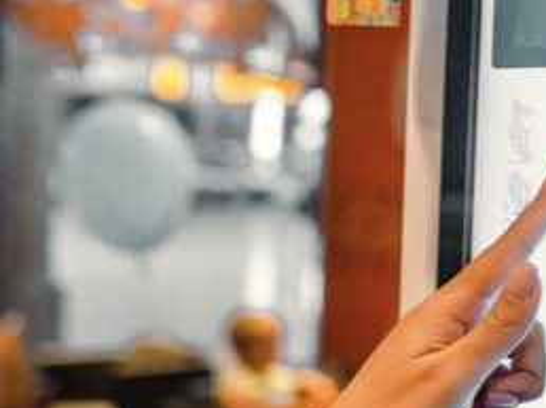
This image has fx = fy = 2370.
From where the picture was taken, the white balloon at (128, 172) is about 4.86m away.
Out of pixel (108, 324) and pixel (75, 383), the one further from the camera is pixel (108, 324).
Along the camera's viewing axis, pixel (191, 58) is 6.05m out.
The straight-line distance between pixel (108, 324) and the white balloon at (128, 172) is 2.22m.
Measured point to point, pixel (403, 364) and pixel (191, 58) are 5.17m apart.
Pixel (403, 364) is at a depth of 0.97m.
